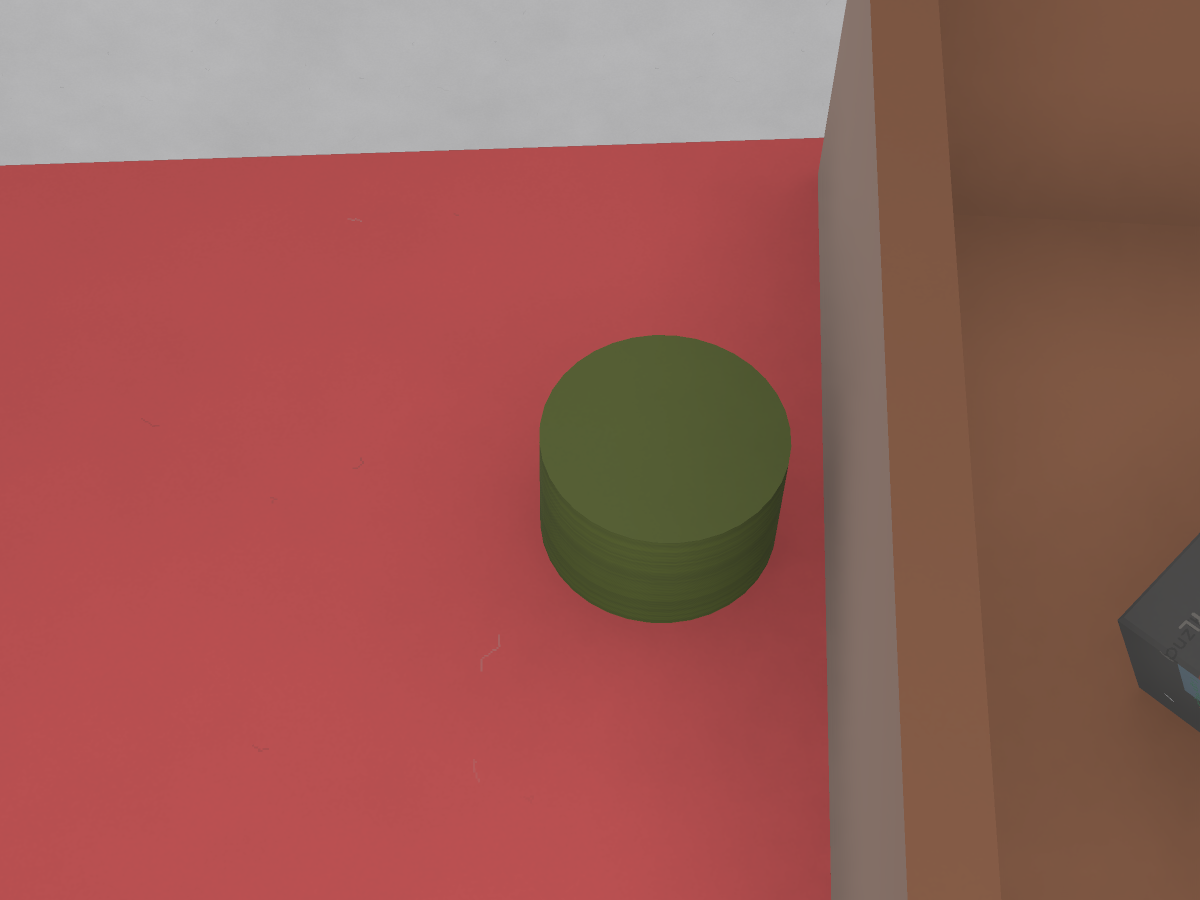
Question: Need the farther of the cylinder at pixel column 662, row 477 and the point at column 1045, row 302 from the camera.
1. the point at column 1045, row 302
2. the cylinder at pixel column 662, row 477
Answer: 1. the point at column 1045, row 302

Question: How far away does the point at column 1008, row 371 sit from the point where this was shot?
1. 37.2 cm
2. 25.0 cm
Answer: 1. 37.2 cm

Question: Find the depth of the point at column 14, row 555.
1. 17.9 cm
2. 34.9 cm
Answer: 2. 34.9 cm

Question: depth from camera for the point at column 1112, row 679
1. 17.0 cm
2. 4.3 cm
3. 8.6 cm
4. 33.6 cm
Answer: 4. 33.6 cm

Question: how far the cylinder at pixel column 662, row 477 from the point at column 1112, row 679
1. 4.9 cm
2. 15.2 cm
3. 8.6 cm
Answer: 3. 8.6 cm

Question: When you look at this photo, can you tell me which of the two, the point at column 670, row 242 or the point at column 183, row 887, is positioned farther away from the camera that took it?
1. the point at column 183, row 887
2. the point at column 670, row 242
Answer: 2. the point at column 670, row 242

